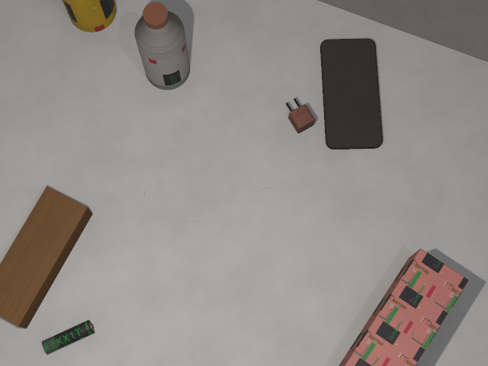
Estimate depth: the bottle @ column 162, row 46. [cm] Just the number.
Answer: 98.9
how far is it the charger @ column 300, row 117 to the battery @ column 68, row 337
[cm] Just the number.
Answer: 41.7
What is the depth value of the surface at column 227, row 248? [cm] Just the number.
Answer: 105.6
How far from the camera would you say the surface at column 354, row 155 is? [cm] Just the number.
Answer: 109.0
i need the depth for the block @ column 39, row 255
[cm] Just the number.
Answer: 101.3
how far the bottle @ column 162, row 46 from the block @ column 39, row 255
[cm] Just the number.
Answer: 30.6
